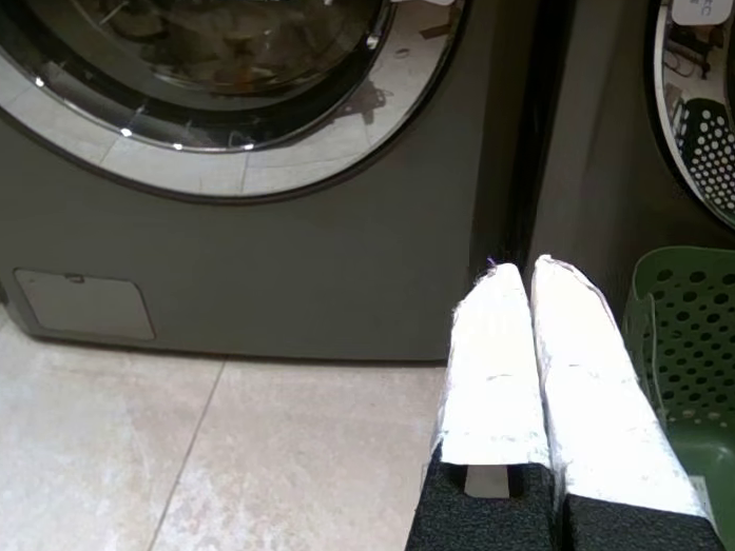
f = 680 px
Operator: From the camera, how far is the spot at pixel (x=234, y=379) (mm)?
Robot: 986 millimetres.
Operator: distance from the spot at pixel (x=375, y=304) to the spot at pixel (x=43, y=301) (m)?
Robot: 0.442 metres.
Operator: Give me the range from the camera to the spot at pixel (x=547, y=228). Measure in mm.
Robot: 781 millimetres.
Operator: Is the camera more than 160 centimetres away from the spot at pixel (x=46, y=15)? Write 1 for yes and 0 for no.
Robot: 0
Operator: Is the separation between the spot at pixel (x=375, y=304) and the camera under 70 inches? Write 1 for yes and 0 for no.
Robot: 1
